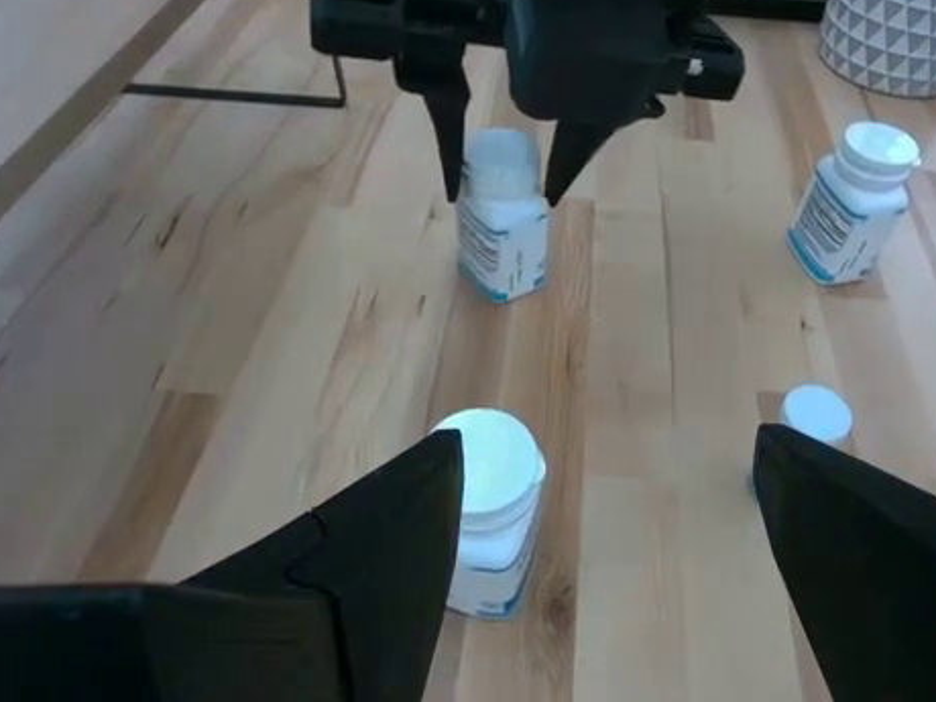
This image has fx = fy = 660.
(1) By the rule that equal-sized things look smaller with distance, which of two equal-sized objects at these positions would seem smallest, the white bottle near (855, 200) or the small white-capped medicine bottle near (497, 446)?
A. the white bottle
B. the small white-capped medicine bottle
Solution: A. the white bottle
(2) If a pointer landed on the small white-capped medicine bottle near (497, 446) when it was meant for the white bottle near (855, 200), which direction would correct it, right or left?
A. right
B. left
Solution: A. right
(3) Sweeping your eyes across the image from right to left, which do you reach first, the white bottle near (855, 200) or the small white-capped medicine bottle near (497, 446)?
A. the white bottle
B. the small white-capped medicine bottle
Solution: A. the white bottle
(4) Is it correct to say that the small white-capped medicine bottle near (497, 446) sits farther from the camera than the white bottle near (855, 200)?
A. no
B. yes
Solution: A. no
